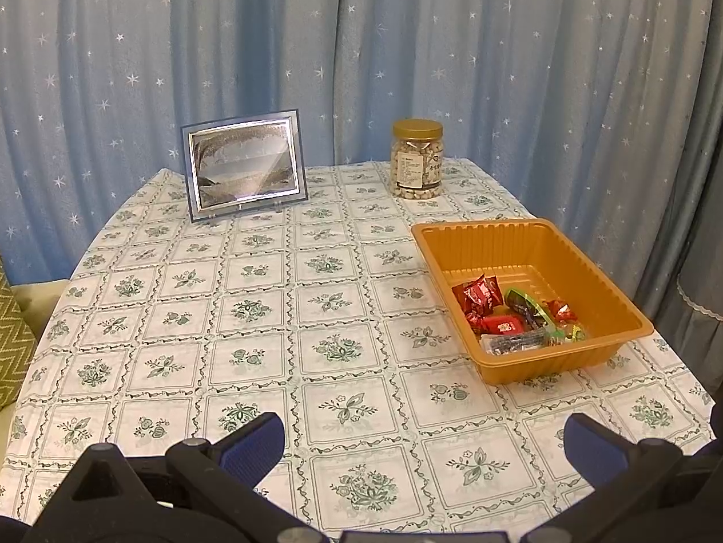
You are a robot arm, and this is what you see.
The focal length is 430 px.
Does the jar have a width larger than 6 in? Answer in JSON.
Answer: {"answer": false}
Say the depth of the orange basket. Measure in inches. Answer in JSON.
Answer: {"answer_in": 24.3}
